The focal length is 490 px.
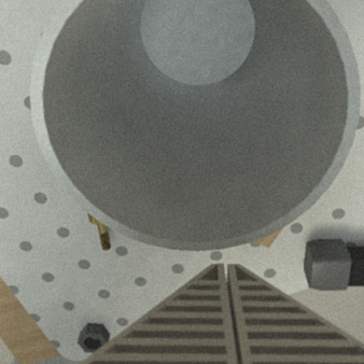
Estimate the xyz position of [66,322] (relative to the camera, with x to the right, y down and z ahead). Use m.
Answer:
(-0.070, 0.085, 0.302)

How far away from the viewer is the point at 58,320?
0.990 feet

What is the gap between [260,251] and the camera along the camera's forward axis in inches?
10.72

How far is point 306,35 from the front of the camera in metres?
0.13

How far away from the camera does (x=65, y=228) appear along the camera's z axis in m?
0.27

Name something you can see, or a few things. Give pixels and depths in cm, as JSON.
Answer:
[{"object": "cup", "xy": [195, 95], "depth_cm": 21.4}, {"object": "plug", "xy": [341, 265], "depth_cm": 25.0}, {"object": "bolt", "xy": [103, 233], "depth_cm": 25.9}]

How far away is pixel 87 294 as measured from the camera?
29.1cm

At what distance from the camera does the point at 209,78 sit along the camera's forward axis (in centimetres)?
22.1

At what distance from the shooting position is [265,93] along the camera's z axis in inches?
7.13

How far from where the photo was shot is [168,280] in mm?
284
